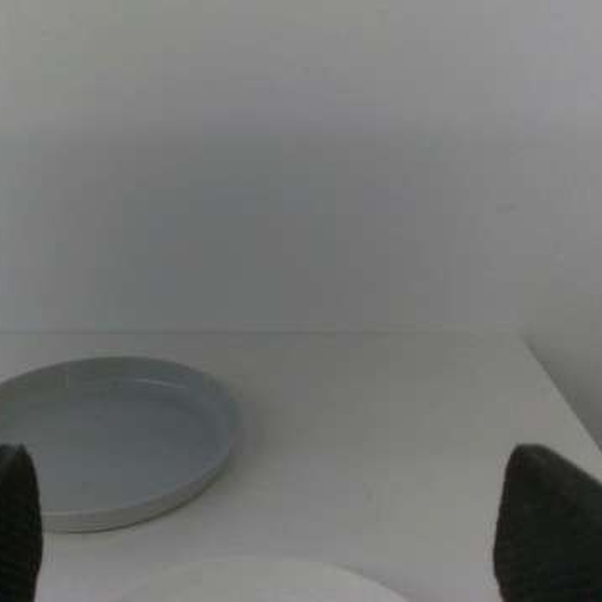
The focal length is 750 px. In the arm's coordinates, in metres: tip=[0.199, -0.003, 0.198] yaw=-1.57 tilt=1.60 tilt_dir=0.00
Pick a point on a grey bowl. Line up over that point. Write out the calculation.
Grey bowl: pixel (92, 442)
Going straight down, the gripper lands: below the picture
Error right in the picture: about -0.103 m
Error up in the picture: about 0.346 m
Picture right, in the arm's axes = (cos(yaw), sin(yaw)) = (cos(-1.57), sin(-1.57)) = (0.001, -1.000)
Picture up, in the arm's axes = (-sin(yaw), cos(yaw)) = (1.000, 0.001)
Move = error right * picture right + error up * picture up = -0.103 * (0.001, -1.000) + 0.346 * (1.000, 0.001) = (0.346, 0.103) m
Goal = tip + move = (0.199, -0.003) + (0.346, 0.103) = (0.545, 0.100) m
Distance to move = sqrt(0.346^2 + 0.103^2) = 0.361 m
Lined up before the move (within 0.02 m)? 0.361 >= 0.02, so no
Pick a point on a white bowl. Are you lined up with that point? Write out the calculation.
White bowl: pixel (263, 579)
Going straight down, the gripper lands: below the picture
Error right in the picture: about 0.006 m
Error up in the picture: about 0.205 m
Picture right, in the arm's axes = (cos(yaw), sin(yaw)) = (cos(-1.57), sin(-1.57)) = (0.001, -1.000)
Picture up, in the arm's axes = (-sin(yaw), cos(yaw)) = (1.000, 0.001)
Move = error right * picture right + error up * picture up = 0.006 * (0.001, -1.000) + 0.205 * (1.000, 0.001) = (0.205, -0.006) m
Goal = tip + move = (0.199, -0.003) + (0.205, -0.006) = (0.404, -0.009) m
Distance to move = sqrt(0.205^2 + (-0.006)^2) = 0.205 m
Lined up (within 0.02 m)? 0.205 >= 0.02, so no
